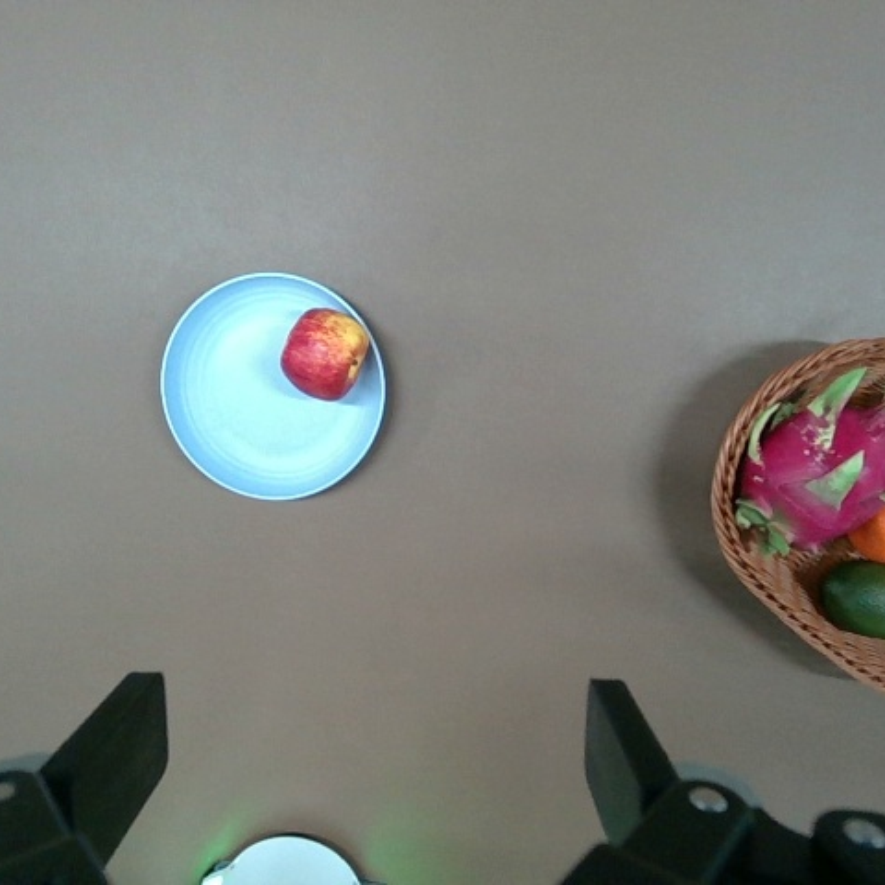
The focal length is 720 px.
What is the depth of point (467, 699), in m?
0.688
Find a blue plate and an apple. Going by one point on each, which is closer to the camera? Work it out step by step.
Blue plate: pixel (266, 441), depth ≈ 65.0 cm
Apple: pixel (325, 351), depth ≈ 56.5 cm
Depths: 56.5 < 65.0
Closer to the camera: apple
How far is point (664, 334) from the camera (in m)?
0.625
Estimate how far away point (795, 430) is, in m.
0.532
